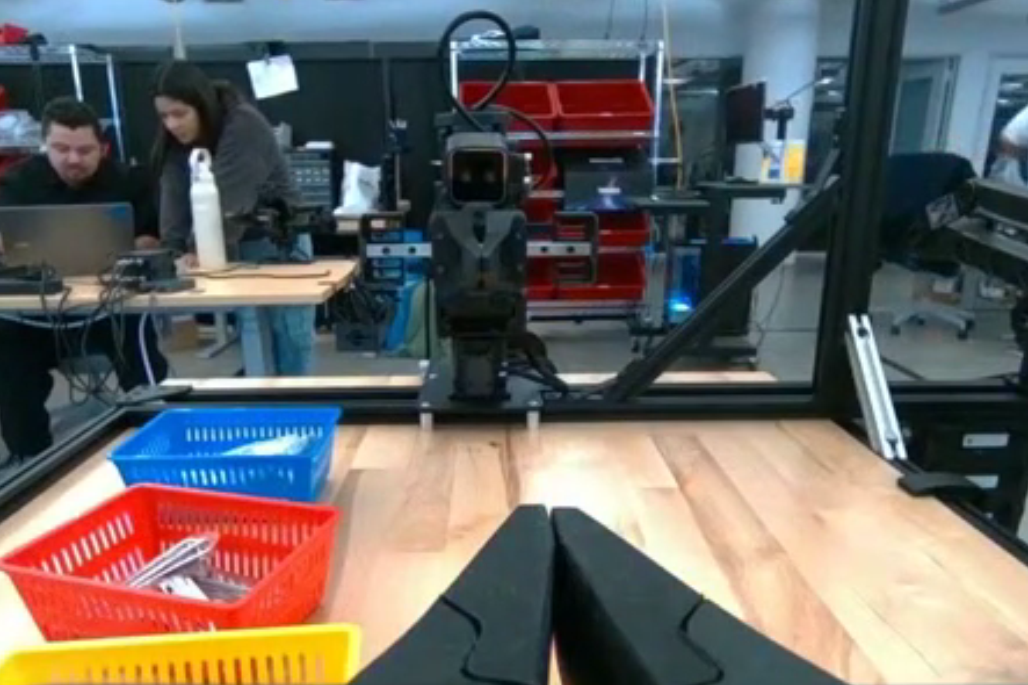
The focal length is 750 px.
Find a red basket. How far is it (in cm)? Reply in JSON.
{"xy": [56, 593], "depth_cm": 38.3}
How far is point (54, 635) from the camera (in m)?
0.398
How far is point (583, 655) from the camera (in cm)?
8.4
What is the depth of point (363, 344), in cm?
347.3
